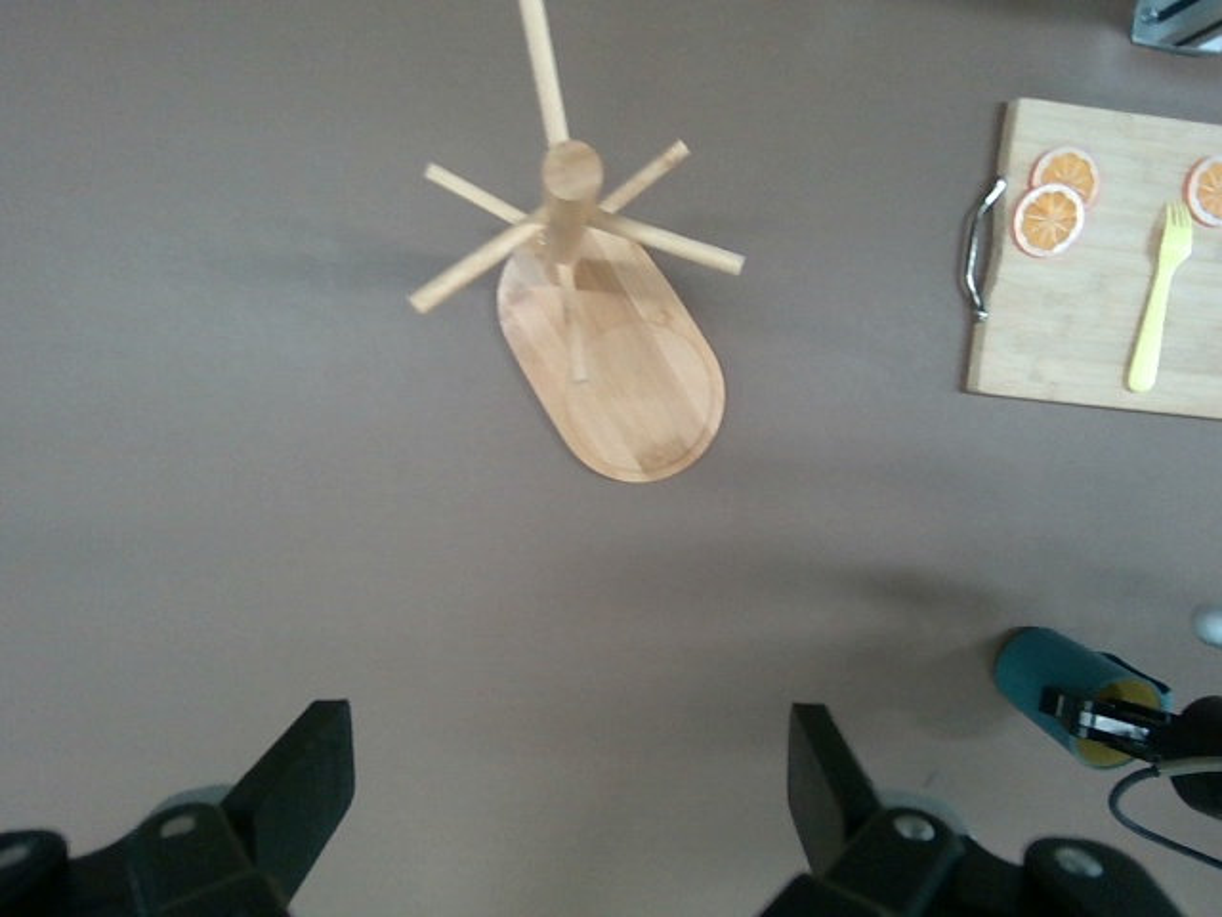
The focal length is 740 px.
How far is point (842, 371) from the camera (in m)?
0.618
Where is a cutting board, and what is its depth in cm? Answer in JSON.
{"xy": [1054, 342], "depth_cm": 61.7}
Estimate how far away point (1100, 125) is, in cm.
59.9
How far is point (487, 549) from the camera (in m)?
0.606
